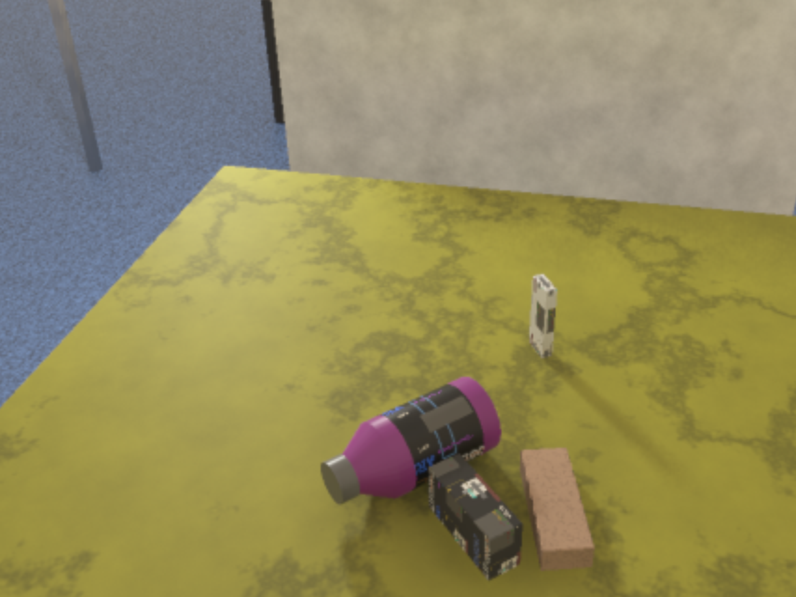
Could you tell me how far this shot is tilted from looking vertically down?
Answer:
around 55°
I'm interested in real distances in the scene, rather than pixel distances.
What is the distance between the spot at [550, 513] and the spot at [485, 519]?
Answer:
around 5.2 cm
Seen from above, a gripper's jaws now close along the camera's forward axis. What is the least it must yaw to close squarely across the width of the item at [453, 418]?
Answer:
around 32°
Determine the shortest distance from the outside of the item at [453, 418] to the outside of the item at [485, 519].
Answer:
around 0.5 cm
